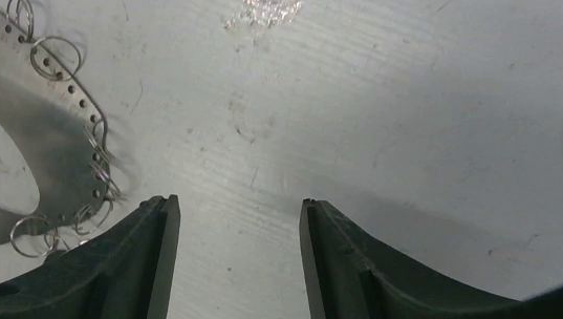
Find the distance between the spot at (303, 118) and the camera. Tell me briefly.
Depth: 19.9 cm.
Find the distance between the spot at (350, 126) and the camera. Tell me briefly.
Depth: 19.6 cm.
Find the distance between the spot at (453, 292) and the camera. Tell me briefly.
Depth: 7.7 cm.
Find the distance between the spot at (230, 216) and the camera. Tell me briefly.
Depth: 21.4 cm.
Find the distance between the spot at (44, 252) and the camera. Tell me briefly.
Depth: 24.2 cm.
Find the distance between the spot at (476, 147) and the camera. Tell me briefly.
Depth: 18.6 cm.
